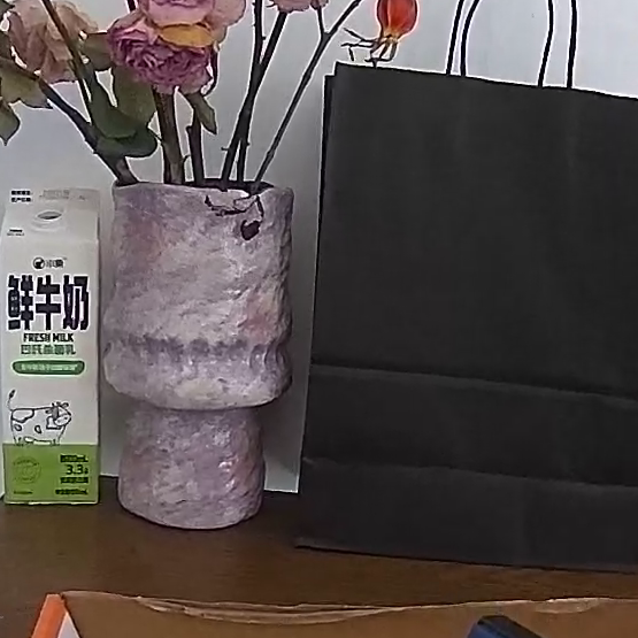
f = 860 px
1. For the milk carton at x=50, y=227 to end up horizontally centred in the image, which way sideways does it need to move?
Right.
2. In the robot's view, is the milk carton at x=50, y=227 narrower than 10 cm? (Y/N)
Y.
